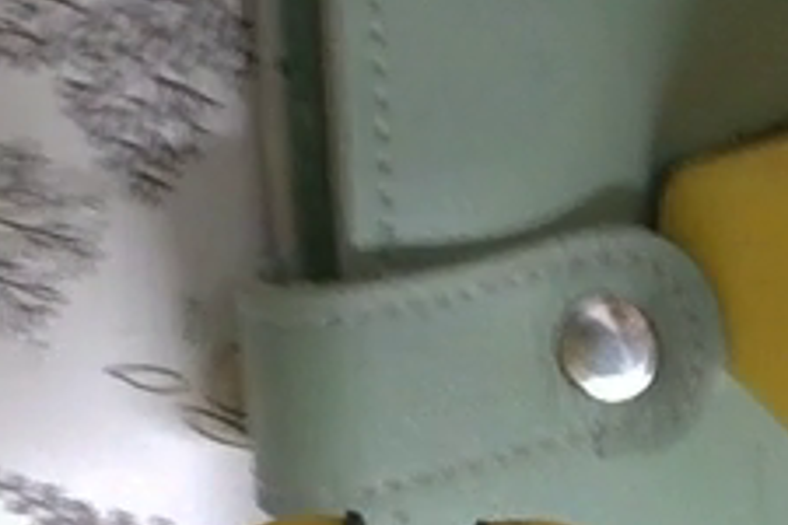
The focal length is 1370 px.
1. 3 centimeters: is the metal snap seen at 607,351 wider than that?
No.
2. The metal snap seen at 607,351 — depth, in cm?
13.2 centimeters.
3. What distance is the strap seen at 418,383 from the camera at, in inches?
5.0 inches.
